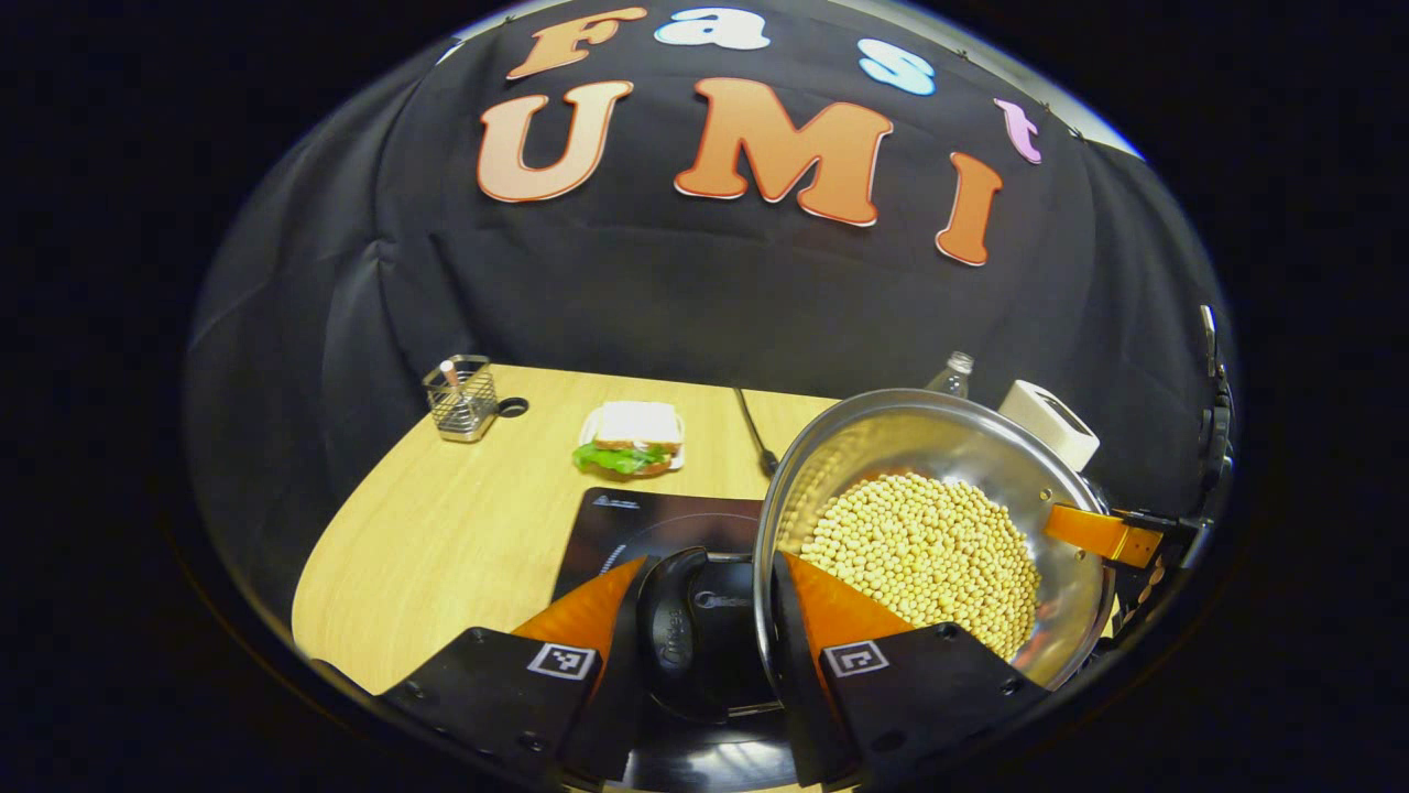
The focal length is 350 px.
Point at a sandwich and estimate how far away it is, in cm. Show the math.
Position in the image: (639, 438)
Edges: (592, 436), (681, 440)
Span in the image = √((681 − 592)² + (440 − 436)²) = 89 px
Actual span ≈ 10.8 cm
Depth = focal length × actual span ÷ span in the image = 350 × 10.8 ÷ 89 = 42.5 cm
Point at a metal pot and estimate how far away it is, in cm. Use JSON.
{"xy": [917, 431], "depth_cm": 20.9}
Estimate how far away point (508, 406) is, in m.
0.504
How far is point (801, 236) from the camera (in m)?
0.546
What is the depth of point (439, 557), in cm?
25.1
